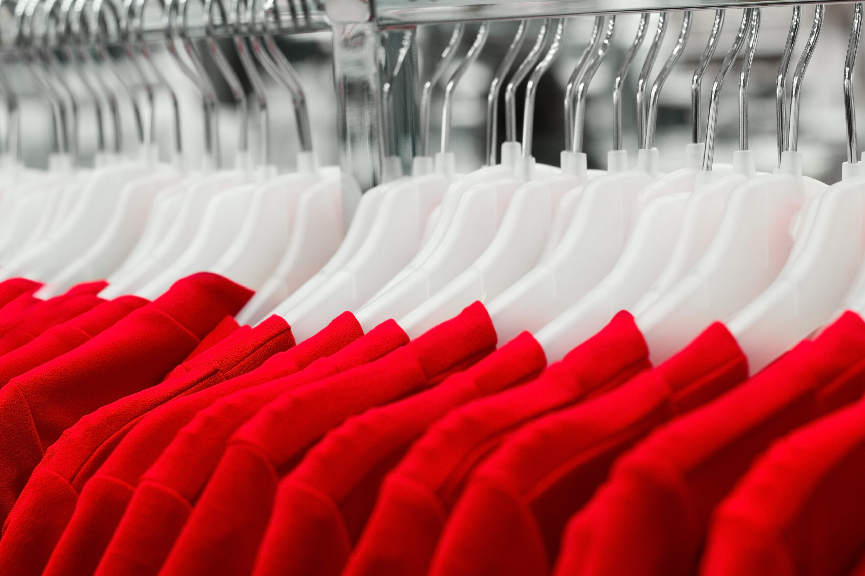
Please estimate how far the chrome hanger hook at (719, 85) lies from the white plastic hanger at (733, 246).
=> My estimate is 117 mm.
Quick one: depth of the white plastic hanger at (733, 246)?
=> 602 mm from the camera.
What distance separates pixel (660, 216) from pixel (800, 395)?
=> Approximately 159 mm.
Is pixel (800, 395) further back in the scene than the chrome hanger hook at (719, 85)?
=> no
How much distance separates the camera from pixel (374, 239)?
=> It's roughly 715 mm from the lens.
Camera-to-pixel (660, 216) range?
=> The depth is 632 mm.
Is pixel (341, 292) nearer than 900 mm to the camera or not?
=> yes
